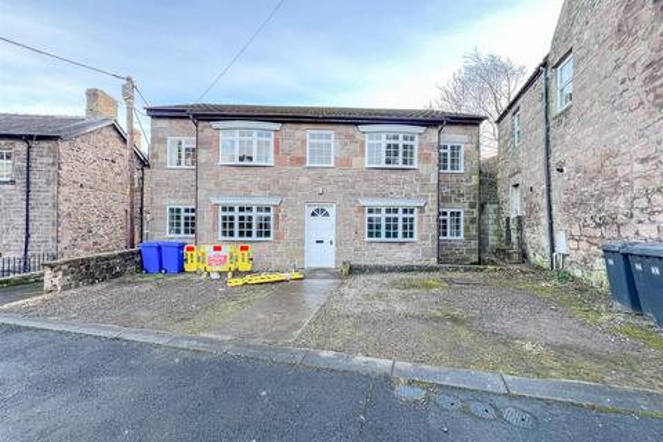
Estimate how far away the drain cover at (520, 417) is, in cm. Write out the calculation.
Edge pixels: (500, 411), (535, 423)
Actual size ≈ 36.2 cm
Size in the image = sqrt((535 - 500)^2 + (423 - 411)^2) = 37 px
Focal length ≈ 300 px
Depth = focal length * actual size / size in the image = 300 * 36.2 / 37 = 293.5 cm
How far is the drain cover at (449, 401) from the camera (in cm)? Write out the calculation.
Edge pixels: (434, 398), (461, 405)
Actual size ≈ 30.1 cm
Size in the image = sqrt((461 - 434)^2 + (405 - 398)^2) = 28 px
Depth = focal length * actual size / size in the image = 300 * 30.1 / 28 = 322.5 cm
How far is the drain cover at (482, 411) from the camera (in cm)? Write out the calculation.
Edge pixels: (468, 406), (495, 413)
Actual size ≈ 28.5 cm
Size in the image = sqrt((495 - 468)^2 + (413 - 406)^2) = 28 px
Depth = focal length * actual size / size in the image = 300 * 28.5 / 28 = 305.4 cm
